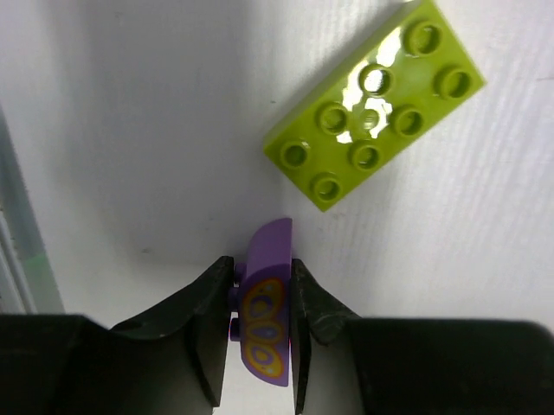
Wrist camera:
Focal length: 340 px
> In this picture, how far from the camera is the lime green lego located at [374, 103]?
approx. 10.3 centimeters
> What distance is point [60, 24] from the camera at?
approx. 11.1 centimeters
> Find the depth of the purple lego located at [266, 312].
approx. 12.5 centimeters
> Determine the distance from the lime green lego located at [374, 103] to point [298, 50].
approx. 3.2 centimeters
